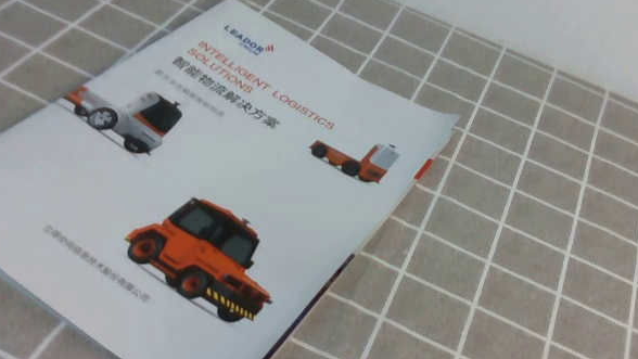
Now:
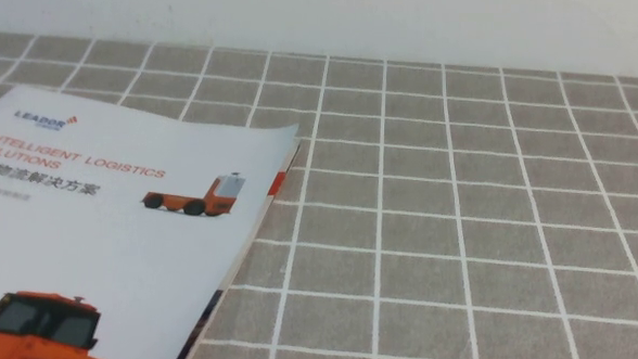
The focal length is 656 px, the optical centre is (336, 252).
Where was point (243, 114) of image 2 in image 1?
[412, 86]
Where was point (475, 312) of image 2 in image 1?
[551, 347]
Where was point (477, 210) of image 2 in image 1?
[587, 253]
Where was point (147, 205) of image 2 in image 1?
[313, 152]
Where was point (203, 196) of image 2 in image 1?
[360, 159]
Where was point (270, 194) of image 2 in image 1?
[416, 178]
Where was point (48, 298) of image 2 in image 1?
[223, 213]
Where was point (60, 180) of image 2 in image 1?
[249, 105]
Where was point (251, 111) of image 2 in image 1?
[419, 84]
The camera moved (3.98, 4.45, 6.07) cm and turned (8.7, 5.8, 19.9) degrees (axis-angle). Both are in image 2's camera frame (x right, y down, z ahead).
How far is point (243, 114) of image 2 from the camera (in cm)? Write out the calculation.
In image 1: (412, 86)
Lens distortion: small
Without the rotation = (412, 86) rotated by (-8.7, -5.8, -19.9) degrees = (303, 183)
Parallax in y = 183 - 114 = 69 px
Pixels from centre = 183 - 252 = -69 px
Depth = (focal length · move down - pixels from centre · move ahead) / parallax = (656 · 4.45 - (-69) · 6.07) / 69 = (2919.2 - (-418.83)) / 69 = 3338.03 / 69 = 48.4 cm
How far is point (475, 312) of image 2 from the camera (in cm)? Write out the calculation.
In image 1: (551, 347)
Lens distortion: small
Without the rotation = (551, 347) rotated by (-8.7, -5.8, -19.9) degrees = (521, 377)
Parallax in y = 377 - 312 = 65 px
Pixels from centre = 377 - 252 = 125 px
Depth = (focal length · move down - pixels from centre · move ahead) / parallax = (656 · 4.45 - 125 · 6.07) / 65 = (2919.2 - 758.75) / 65 = 2160.45 / 65 = 33.2 cm
